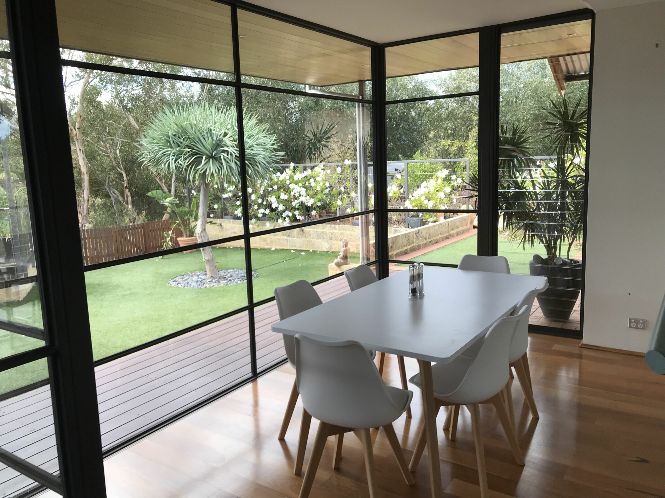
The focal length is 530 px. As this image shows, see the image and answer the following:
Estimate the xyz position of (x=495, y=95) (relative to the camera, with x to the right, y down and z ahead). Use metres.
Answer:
(1.57, -1.48, 5.11)

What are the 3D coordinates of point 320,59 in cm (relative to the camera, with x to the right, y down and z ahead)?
(-11, -180, 503)

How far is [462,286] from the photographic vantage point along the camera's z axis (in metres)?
3.59

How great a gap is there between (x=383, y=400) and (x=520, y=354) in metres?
1.13

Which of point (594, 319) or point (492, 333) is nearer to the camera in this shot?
point (492, 333)

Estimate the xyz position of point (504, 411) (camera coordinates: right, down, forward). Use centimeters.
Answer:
(91, 86, 279)

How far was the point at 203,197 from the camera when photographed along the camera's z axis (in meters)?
3.81

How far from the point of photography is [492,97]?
511 cm

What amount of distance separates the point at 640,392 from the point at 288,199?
3.08 meters

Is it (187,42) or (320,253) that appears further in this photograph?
(320,253)

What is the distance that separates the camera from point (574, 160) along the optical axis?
4836mm

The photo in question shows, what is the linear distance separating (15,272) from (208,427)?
5.42 feet

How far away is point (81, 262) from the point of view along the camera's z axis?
8.70 ft

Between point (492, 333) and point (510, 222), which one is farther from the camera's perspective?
point (510, 222)

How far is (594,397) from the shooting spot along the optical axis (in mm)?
3707

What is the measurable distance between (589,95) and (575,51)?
1.42 ft

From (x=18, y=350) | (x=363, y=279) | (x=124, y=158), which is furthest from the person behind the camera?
(x=363, y=279)

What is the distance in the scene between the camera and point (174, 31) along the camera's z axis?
3.54 metres

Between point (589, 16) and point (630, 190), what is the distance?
154 cm

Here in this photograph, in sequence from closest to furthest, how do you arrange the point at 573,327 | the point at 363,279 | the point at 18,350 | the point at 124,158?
1. the point at 18,350
2. the point at 124,158
3. the point at 363,279
4. the point at 573,327

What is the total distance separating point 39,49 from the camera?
2424mm

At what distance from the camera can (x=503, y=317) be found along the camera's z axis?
2.77 metres

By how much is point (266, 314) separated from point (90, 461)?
198 cm
